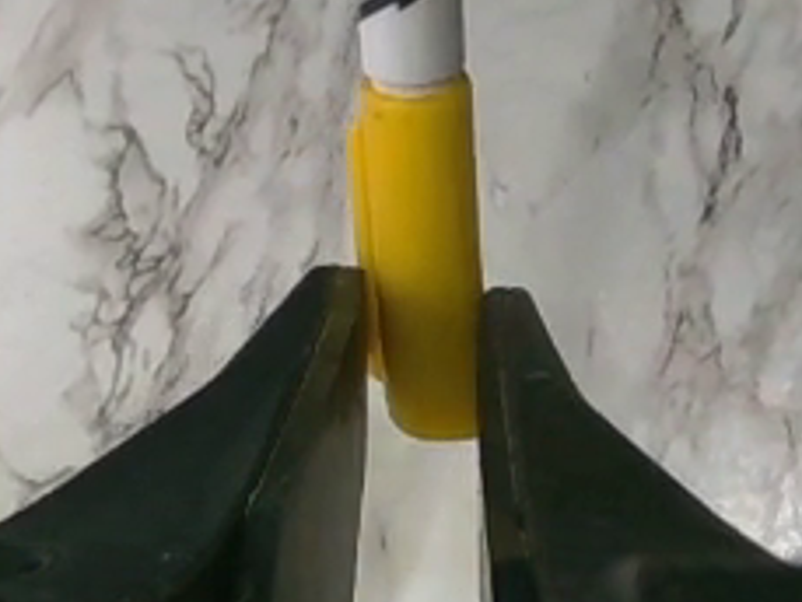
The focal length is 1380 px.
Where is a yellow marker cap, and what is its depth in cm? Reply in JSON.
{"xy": [408, 145], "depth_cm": 13.3}
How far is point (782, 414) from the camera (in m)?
0.280
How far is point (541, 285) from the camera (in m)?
0.308
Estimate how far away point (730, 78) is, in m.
0.300
